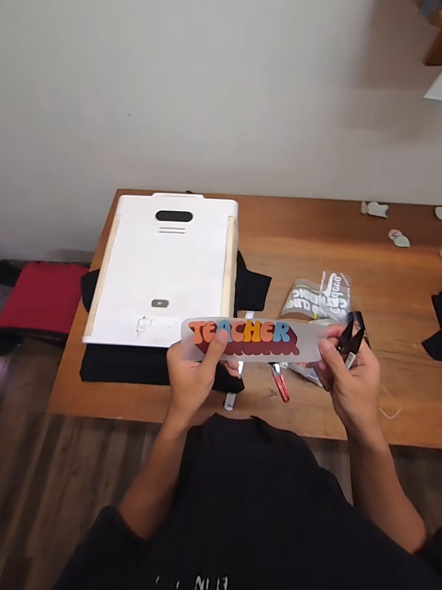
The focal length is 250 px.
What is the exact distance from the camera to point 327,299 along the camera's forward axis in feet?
2.90

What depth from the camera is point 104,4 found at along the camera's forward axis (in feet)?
3.98

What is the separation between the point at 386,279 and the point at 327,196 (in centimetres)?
45.8

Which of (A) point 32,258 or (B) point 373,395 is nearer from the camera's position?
(B) point 373,395

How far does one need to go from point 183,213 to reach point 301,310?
49.8 centimetres

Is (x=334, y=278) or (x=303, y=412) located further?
(x=334, y=278)

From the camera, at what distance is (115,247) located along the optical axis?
762 mm

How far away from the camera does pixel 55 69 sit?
1.39 m

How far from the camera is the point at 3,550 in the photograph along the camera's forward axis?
1.18 meters

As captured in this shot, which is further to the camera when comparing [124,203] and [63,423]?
[63,423]

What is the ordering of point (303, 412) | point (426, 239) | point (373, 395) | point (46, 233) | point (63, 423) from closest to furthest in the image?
point (373, 395) → point (303, 412) → point (426, 239) → point (63, 423) → point (46, 233)

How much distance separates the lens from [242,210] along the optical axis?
3.593ft

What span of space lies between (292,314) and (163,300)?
422 millimetres

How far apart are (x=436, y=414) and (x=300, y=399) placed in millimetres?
419

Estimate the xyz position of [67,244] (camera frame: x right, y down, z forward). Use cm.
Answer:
(-118.8, -38.7, 191.5)

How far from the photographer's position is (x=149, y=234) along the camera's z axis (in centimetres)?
78.3

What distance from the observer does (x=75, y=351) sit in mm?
818

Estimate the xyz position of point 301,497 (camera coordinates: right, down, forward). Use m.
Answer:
(0.125, 0.315, 0.385)

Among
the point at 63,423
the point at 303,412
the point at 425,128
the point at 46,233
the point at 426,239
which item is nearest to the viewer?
the point at 303,412

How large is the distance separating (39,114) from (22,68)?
202 millimetres

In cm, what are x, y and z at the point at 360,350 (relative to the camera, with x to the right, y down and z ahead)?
(17.8, 7.1, 31.5)

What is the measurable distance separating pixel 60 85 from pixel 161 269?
1532 millimetres

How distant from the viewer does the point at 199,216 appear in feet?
2.63
